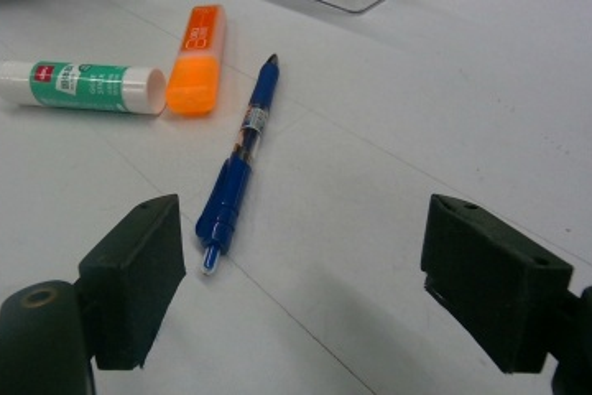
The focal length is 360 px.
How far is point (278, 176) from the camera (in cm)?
17.3
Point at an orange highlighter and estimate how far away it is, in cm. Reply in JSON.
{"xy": [193, 86], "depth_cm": 19.1}
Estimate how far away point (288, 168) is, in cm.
17.6
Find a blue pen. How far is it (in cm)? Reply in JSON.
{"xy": [216, 221], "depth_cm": 14.7}
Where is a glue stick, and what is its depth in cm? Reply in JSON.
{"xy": [51, 84], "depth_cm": 19.6}
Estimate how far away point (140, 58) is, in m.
0.246
